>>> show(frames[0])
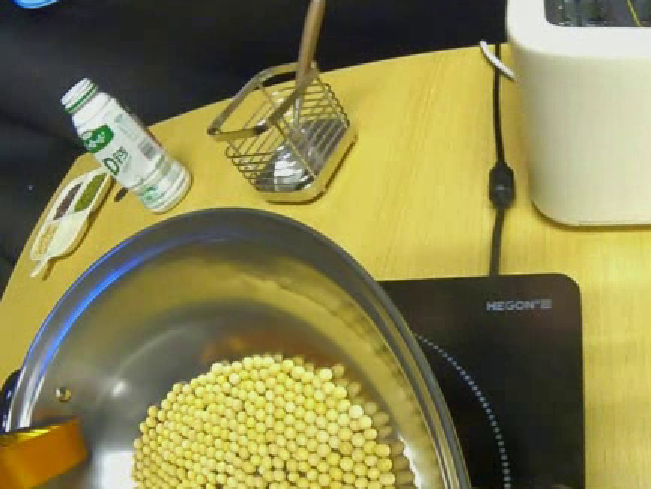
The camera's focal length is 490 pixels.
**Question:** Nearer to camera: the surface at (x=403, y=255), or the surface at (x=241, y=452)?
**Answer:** the surface at (x=241, y=452)

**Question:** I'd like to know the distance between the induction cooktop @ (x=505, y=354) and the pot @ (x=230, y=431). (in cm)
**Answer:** ~14.4 cm

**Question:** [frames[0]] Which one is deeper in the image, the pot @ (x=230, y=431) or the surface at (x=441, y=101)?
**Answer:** the surface at (x=441, y=101)

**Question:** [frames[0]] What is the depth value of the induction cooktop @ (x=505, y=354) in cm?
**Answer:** ~21.9 cm

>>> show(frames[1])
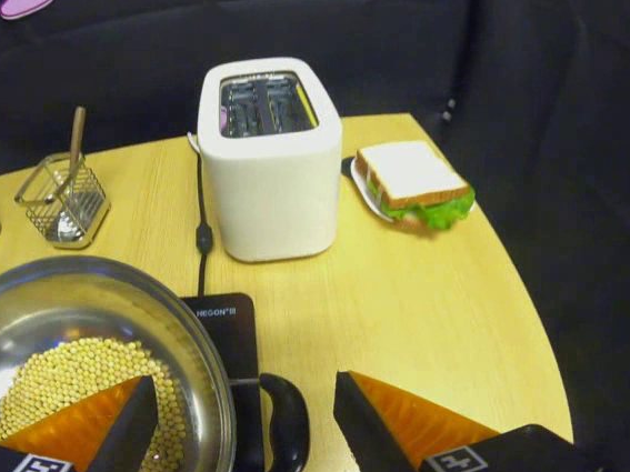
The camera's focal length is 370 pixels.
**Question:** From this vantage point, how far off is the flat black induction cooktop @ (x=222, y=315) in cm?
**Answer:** ~28.7 cm

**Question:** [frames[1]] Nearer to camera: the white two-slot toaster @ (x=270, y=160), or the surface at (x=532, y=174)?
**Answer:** the white two-slot toaster @ (x=270, y=160)

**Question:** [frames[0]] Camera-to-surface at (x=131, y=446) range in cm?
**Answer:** ~24.7 cm

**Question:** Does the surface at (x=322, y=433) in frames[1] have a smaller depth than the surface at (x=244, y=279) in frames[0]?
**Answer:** no

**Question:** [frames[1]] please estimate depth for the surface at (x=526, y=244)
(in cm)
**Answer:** ~79.1 cm

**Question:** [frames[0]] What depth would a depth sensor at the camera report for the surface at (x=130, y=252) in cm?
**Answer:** ~23.0 cm

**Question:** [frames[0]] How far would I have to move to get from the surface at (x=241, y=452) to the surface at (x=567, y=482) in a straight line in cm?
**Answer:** ~15.1 cm

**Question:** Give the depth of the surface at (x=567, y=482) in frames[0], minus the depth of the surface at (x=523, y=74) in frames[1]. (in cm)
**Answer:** -43.9 cm

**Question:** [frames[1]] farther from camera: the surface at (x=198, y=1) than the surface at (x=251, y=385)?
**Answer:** yes

